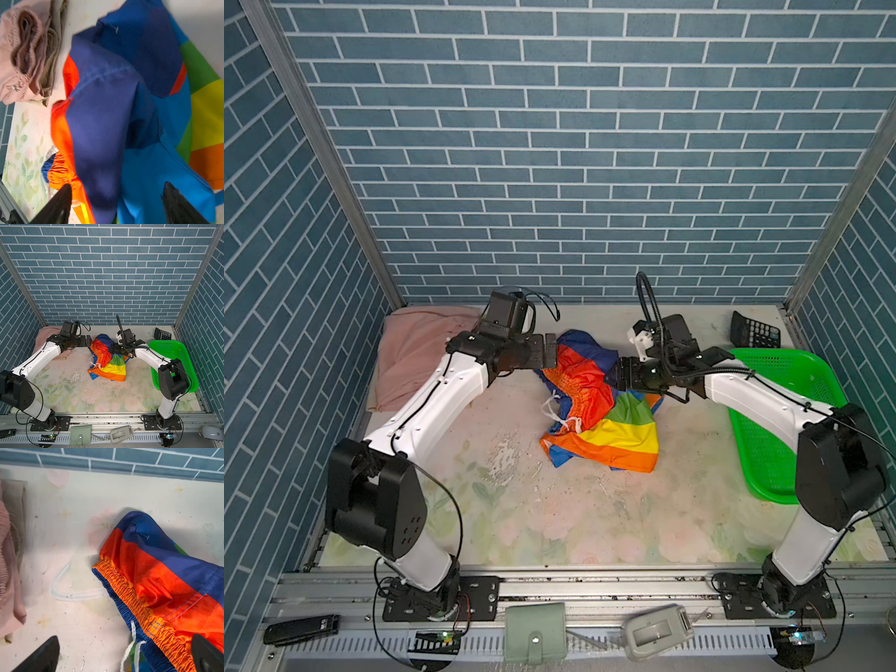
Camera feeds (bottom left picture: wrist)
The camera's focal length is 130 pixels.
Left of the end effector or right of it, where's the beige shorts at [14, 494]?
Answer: Left.
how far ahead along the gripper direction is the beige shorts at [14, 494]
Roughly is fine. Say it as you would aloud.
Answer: Twenty-seven centimetres.
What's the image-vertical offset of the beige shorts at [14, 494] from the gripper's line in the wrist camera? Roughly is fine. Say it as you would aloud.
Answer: Eight centimetres up.
